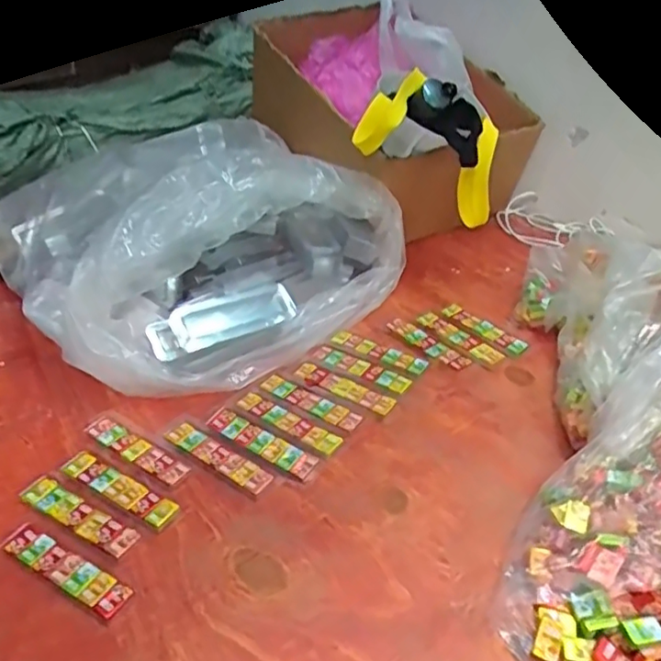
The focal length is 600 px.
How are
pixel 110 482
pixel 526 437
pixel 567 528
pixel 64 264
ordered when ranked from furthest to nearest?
pixel 64 264 → pixel 526 437 → pixel 110 482 → pixel 567 528

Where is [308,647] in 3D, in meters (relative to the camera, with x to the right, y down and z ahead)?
(-0.016, 0.221, 0.417)

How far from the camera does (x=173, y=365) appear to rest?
0.621 m

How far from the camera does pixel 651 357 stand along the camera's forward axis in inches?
19.75

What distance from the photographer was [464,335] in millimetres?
721

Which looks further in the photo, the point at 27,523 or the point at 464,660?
the point at 27,523

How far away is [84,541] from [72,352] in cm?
21.1

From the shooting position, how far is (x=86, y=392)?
626 mm

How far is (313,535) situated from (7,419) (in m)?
0.350

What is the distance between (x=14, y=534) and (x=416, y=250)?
2.060 feet

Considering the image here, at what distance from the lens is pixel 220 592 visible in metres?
0.450

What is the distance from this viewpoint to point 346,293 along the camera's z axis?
0.759 meters

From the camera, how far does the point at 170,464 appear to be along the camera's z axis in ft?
1.809

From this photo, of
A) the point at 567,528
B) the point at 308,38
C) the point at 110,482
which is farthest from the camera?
the point at 308,38

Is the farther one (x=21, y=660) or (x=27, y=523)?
(x=27, y=523)

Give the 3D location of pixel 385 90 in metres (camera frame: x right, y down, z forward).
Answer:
(0.067, -0.294, 0.731)

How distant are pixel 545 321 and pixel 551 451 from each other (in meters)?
0.199

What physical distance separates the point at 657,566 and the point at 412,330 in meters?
0.372

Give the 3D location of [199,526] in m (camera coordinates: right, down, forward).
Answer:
(-0.110, 0.164, 0.501)

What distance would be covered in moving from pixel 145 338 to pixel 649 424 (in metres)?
0.492

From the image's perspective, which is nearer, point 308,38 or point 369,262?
point 369,262

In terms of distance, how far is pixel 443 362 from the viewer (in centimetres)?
67.8

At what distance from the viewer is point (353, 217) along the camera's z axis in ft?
2.617
